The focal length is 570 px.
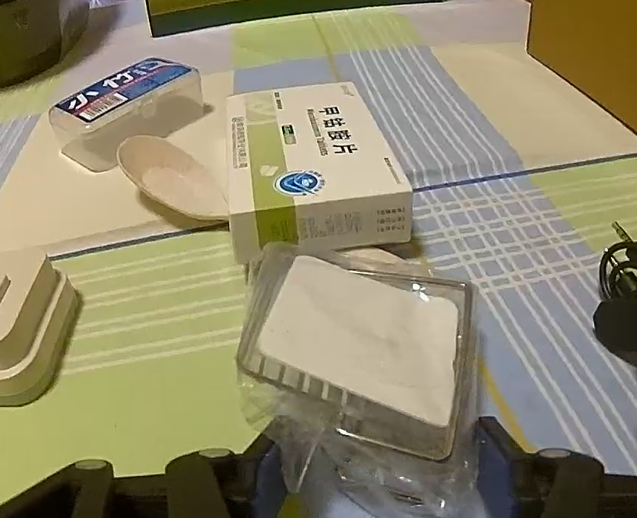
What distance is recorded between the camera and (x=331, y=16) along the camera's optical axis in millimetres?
475

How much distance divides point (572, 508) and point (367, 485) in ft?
0.26

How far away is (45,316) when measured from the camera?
20.4 centimetres

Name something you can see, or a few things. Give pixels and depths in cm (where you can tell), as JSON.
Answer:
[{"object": "cable", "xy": [631, 268]}, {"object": "pale spoon", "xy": [171, 180], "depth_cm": 27.1}, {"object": "blue label", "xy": [128, 88], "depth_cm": 31.2}, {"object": "green-and-white medicine box", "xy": [315, 173], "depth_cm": 23.0}, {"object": "white insert", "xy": [357, 351], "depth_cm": 15.0}]

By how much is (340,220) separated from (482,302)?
6.3 centimetres

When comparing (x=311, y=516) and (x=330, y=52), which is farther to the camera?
(x=330, y=52)

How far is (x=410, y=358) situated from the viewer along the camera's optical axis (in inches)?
5.91

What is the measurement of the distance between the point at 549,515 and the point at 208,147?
27.8cm

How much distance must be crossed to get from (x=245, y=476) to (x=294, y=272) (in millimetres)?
77

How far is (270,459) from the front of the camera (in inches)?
4.63

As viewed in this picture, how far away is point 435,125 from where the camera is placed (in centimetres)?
31.7

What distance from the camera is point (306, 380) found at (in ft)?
0.46

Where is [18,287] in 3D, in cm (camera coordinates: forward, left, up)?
(19.9, 11.7, -0.9)

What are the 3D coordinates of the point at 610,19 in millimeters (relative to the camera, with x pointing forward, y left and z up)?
(293, -174, 151)

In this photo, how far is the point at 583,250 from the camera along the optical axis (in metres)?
0.23

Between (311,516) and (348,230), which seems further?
(348,230)

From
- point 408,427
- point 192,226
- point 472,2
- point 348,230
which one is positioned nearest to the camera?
point 408,427

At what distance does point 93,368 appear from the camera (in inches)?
7.93
